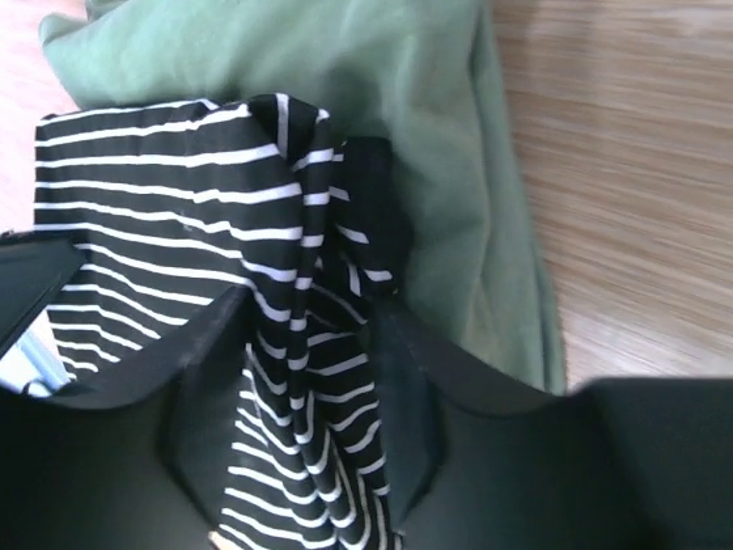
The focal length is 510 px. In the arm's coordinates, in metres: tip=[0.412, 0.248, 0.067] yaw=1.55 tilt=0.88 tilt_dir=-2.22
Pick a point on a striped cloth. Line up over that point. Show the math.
Striped cloth: pixel (193, 199)
Spot straight below the gripper: (306, 297)
Gap right in the picture ≈ -0.041 m
Gap up in the picture ≈ 0.022 m
Picture right, in the arm's axes = (cos(yaw), sin(yaw)) = (cos(1.55), sin(1.55)) = (0.021, 1.000)
Picture up, in the arm's axes = (-sin(yaw), cos(yaw)) = (-1.000, 0.021)
Move = gap right × picture right + gap up × picture up = -0.041 × (0.021, 1.000) + 0.022 × (-1.000, 0.021) = (-0.023, -0.041) m
New position = tip + move = (0.412, 0.248) + (-0.023, -0.041) = (0.389, 0.207) m
Distance to move = √((-0.023)² + (-0.041)²) = 0.047 m
Lined up to begin with (within 0.02 m)? 0.047 ≥ 0.02, so no
